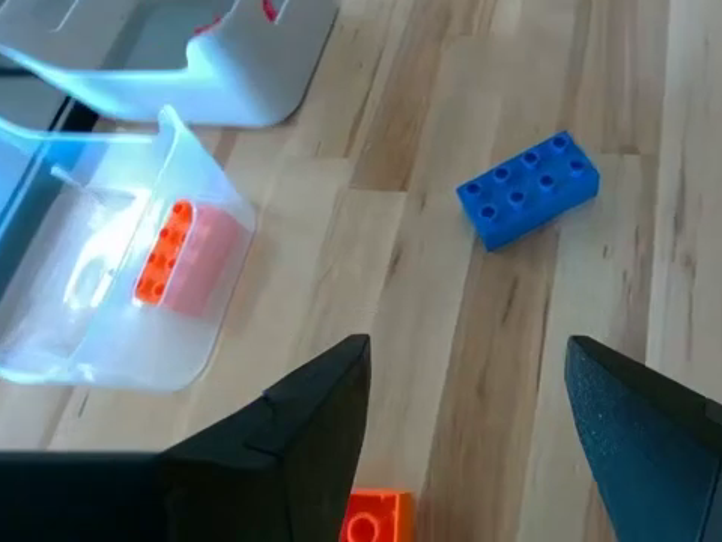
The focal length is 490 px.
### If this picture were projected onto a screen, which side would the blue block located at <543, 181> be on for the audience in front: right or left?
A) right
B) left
A

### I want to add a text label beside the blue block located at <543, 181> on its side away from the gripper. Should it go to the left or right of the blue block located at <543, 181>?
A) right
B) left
A

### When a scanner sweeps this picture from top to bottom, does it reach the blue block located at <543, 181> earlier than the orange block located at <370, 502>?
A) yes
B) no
A

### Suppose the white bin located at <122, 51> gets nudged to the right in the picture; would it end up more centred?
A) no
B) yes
B

